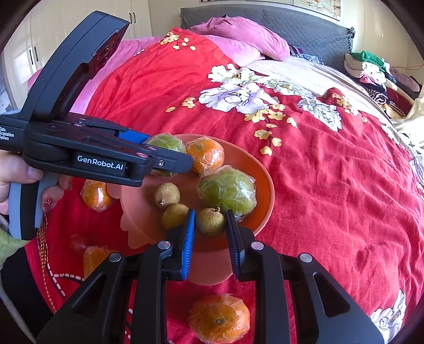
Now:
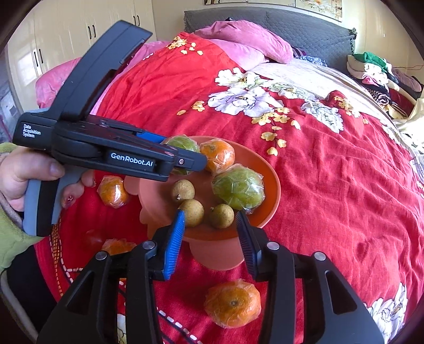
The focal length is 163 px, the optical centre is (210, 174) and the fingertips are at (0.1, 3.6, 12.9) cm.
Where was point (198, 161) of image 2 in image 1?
[181, 162]
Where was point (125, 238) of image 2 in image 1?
[106, 245]
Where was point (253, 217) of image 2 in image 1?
[243, 225]
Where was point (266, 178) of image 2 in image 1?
[259, 182]
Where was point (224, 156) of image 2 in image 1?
[212, 156]
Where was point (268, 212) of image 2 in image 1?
[260, 220]
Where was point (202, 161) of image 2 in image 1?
[187, 162]
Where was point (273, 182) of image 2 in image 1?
[266, 186]
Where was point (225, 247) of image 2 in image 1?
[213, 260]
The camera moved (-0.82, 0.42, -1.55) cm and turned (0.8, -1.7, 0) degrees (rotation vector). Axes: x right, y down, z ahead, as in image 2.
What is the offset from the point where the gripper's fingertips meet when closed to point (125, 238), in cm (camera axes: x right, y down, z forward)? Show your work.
Match in image 1: (106, 245)
Lens distortion: too large to triangulate
Estimated depth ≈ 14.4 cm
Right of the camera ≈ -8.9 cm
Down from the camera ≈ 6.6 cm
From the fingertips = (right, down, depth) - fingertips = (-8.9, 6.6, 14.4) - (0.1, 3.6, 12.9) = (-9.0, 3.0, 1.5) cm
If I closed now, would that point be between the fingertips? no
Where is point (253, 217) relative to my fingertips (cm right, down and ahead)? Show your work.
Match in image 1: (243, 225)
Lens distortion: small
Without the rotation = (243, 225) rotated by (-0.8, 1.7, 0) degrees = (248, 228)
Shift in y = 228 - 217 = 11 px
Pixels from centre = 228 - 174 = 54 px
Depth = (focal length · move down - pixels from centre · move ahead) / shift = (163 · 0.42 - 54 · (-1.55)) / 11 = (68.46 - (-83.7)) / 11 = 152.16 / 11 = 13.8 cm
Right of the camera ≈ 3.8 cm
Down from the camera ≈ 3.8 cm
From the fingertips = (right, down, depth) - fingertips = (3.8, 3.8, 13.8) - (0.1, 3.6, 12.9) = (3.7, 0.2, 0.9) cm
If I closed now, would that point be between the fingertips? maybe
